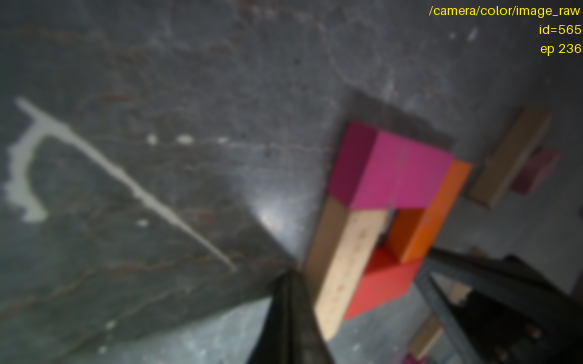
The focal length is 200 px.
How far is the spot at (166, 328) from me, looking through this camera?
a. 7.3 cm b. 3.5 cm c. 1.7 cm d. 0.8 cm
a
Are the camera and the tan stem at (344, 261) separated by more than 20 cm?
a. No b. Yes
a
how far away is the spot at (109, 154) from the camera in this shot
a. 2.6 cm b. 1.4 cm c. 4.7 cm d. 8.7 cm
c
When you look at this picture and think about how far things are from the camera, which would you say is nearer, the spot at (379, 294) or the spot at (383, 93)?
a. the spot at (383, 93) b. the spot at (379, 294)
a
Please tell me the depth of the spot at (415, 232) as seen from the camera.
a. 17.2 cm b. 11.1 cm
b
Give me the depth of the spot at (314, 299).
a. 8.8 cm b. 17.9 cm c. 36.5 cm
a
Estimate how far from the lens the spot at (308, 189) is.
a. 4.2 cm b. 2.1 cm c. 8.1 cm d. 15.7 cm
c
